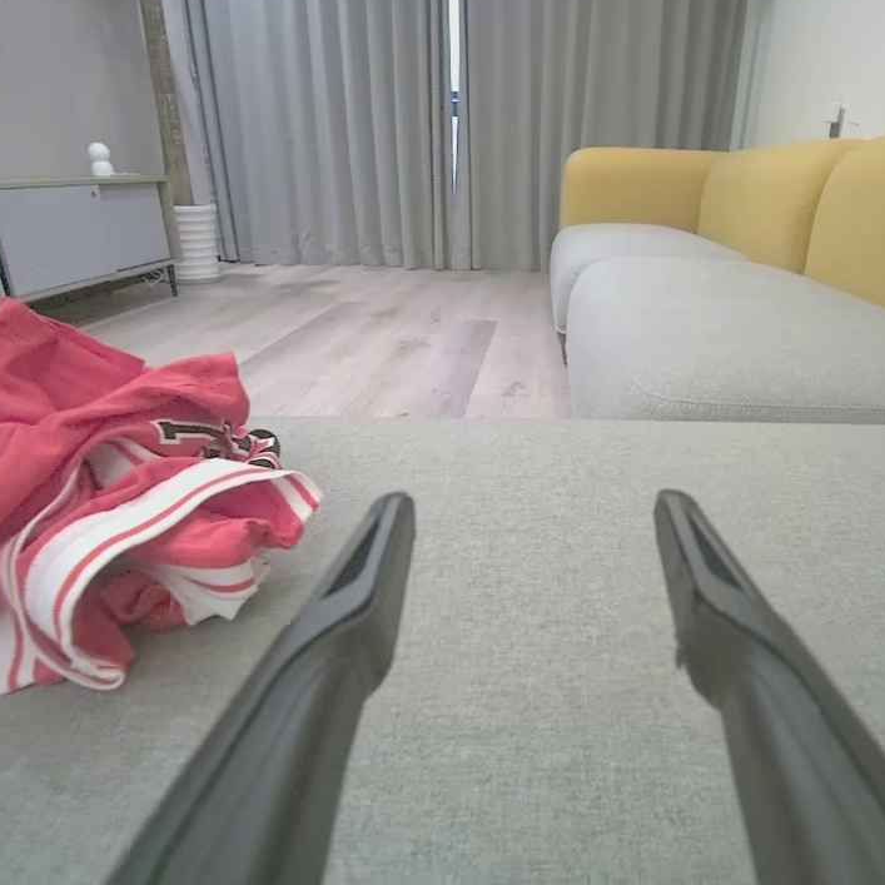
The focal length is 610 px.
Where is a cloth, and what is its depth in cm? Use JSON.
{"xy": [55, 507], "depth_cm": 21.5}
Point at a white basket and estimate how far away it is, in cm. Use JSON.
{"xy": [194, 217], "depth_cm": 284.3}
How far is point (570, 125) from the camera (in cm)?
335.3
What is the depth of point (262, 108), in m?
3.338
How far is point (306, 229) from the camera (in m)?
3.602
